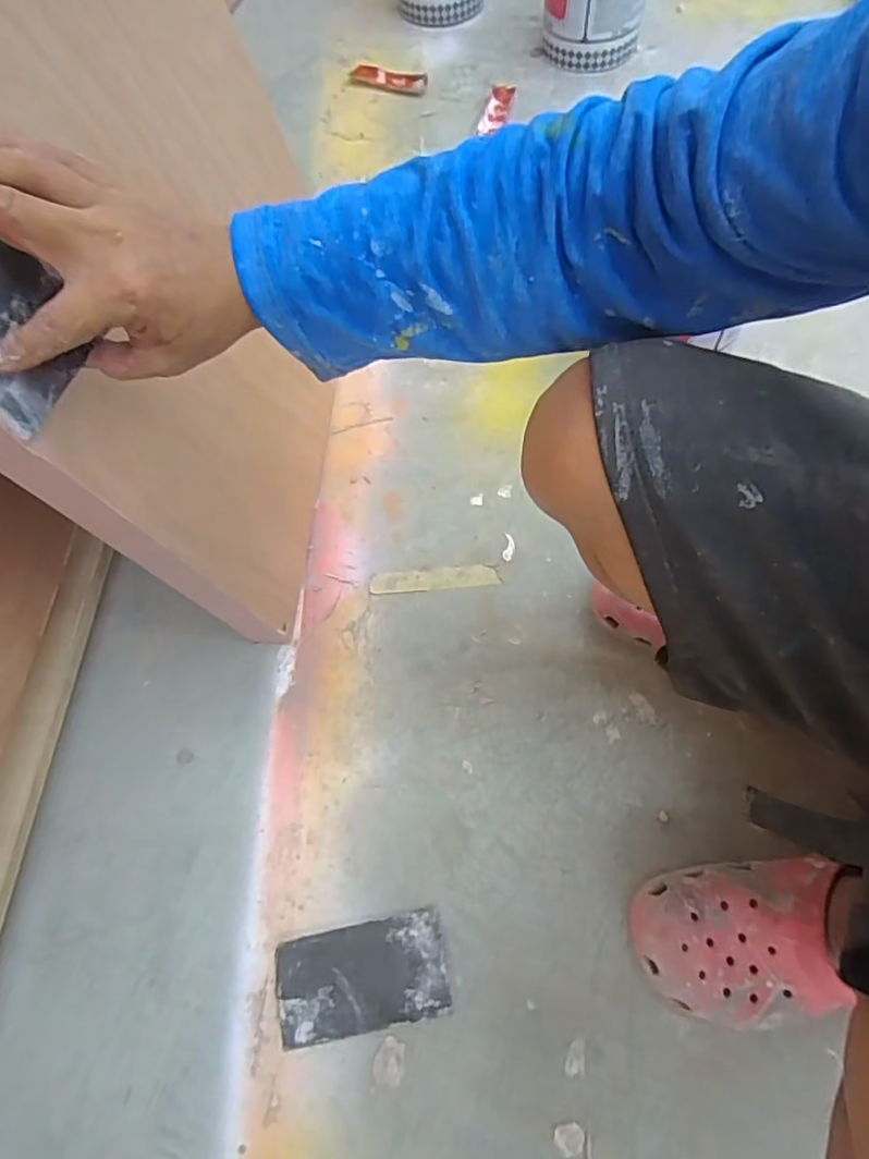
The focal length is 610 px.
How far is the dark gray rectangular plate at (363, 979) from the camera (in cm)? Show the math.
Edges: (276, 999), (447, 958)
True size ≈ 14.6 cm
Apparent size = sqrt((447 - 276)^2 + (999 - 958)^2) = 176 px
Depth = focal length * true size / apparent size = 610 * 14.6 / 176 = 50.6 cm
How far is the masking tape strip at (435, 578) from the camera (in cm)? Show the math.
Edges: (369, 585), (498, 574)
True size ≈ 13.9 cm
Apparent size = sqrt((498 - 369)^2 + (585 - 574)^2) = 129 px
Depth = focal length * true size / apparent size = 610 * 13.9 / 129 = 65.7 cm
